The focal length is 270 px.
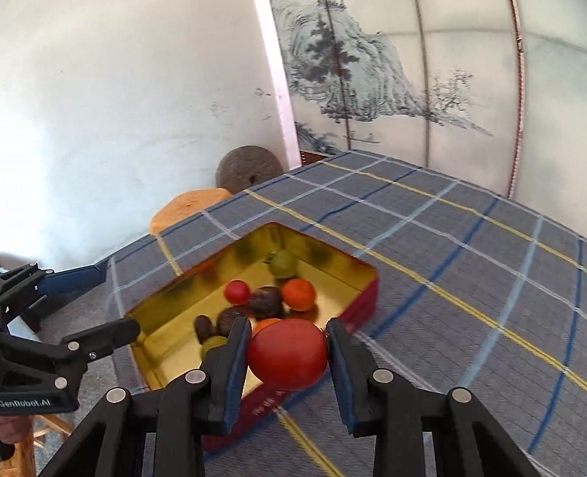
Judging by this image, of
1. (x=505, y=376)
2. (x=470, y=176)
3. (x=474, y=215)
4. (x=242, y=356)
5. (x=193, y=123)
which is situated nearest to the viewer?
(x=242, y=356)

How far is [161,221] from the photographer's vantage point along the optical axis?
927 mm

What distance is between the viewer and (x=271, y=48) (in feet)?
4.820

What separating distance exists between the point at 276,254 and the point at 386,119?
3.714 ft

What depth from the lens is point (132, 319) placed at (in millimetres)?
142

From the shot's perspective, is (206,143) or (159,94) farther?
(206,143)

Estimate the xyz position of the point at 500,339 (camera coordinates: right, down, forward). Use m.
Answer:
(0.217, 0.100, 0.206)

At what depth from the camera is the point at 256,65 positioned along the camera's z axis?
1523mm

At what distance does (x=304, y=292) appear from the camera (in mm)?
278

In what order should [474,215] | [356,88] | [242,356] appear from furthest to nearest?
[356,88] > [474,215] > [242,356]

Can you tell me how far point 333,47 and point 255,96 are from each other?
664 millimetres

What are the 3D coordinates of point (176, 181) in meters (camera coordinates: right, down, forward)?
(-0.737, -0.371, 1.573)

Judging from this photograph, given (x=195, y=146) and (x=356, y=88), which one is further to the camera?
(x=195, y=146)

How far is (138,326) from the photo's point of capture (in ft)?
0.475

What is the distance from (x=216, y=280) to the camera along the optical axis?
1.099ft

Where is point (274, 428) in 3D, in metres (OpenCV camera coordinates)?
(-0.015, 0.157, 0.184)

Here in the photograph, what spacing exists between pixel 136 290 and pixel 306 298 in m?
0.271

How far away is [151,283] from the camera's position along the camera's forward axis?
37.3cm

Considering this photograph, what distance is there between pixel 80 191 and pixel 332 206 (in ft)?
5.098

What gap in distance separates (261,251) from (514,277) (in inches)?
13.93

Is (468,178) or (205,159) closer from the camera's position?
(468,178)

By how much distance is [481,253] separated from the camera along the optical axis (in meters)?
0.316

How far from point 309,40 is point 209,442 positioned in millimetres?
1685
